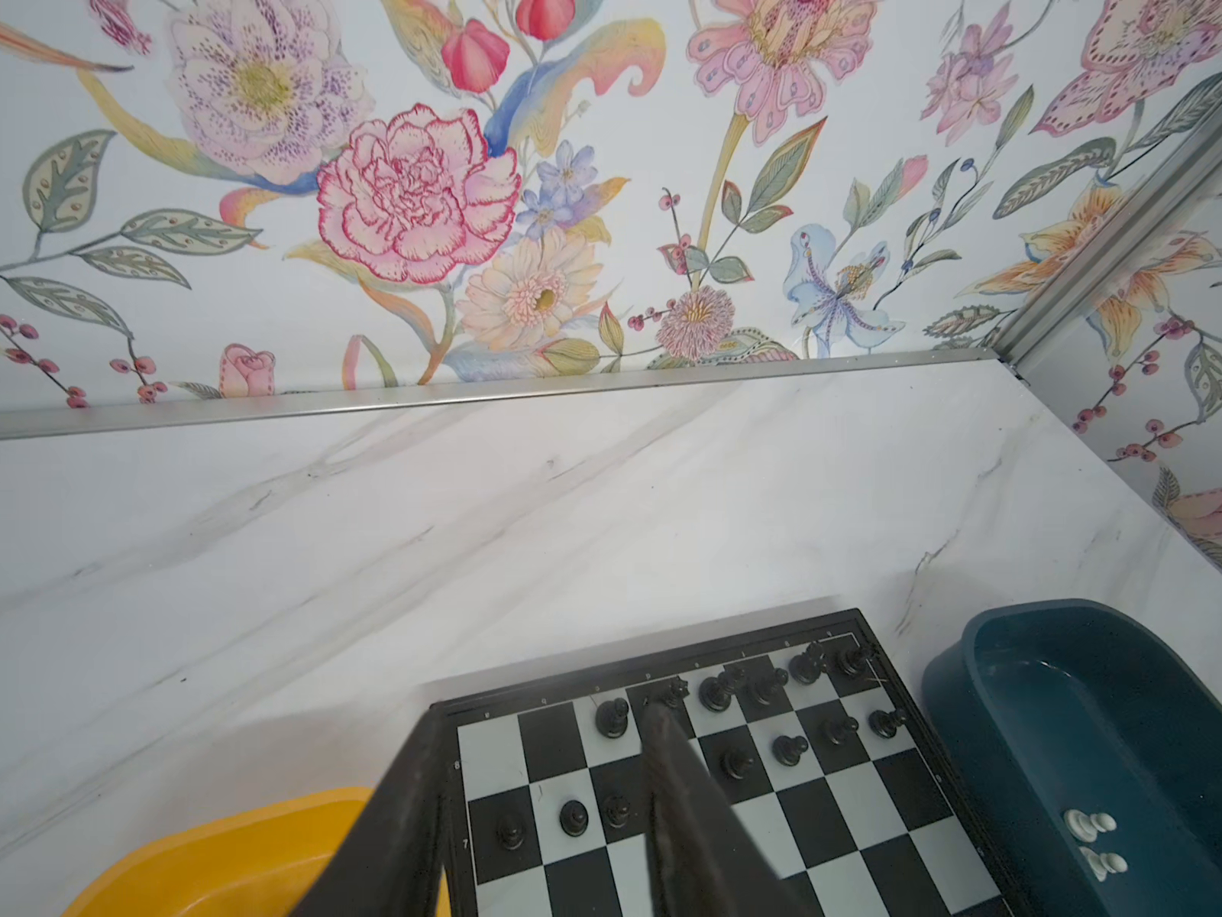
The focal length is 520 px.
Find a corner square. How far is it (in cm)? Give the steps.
Position in the image: (551, 727)
Edges: (522, 748), (579, 735)
Size in pixels = sqrt((579 - 522)**2 + (748 - 735)**2) = 58 px
Physical size ~ 3.5 cm
Distance from the camera = focal length * physical size / size in pixels = 520 * 3.5 / 58 = 31.4 cm
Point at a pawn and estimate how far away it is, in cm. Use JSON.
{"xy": [790, 746], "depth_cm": 31.1}
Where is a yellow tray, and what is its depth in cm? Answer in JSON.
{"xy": [240, 867], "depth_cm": 26.0}
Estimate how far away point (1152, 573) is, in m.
0.467
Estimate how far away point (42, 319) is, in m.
0.403
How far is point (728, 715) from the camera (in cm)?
32.9
